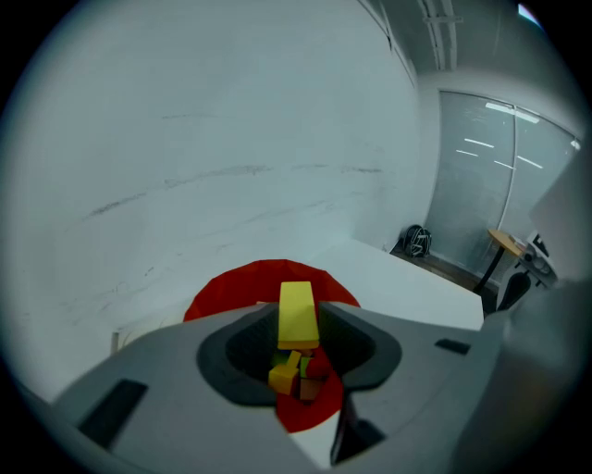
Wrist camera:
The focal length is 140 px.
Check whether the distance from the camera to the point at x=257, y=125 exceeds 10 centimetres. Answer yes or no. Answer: Yes
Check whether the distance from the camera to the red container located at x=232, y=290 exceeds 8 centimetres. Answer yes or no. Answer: Yes
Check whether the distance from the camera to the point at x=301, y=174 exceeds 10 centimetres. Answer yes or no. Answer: Yes
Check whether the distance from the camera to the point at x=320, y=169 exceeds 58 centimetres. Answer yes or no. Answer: No
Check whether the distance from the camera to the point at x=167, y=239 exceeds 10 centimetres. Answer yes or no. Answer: Yes
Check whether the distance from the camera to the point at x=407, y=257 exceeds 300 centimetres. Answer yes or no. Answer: No
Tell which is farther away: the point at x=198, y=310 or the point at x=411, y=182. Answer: The point at x=411, y=182 lies farther out.
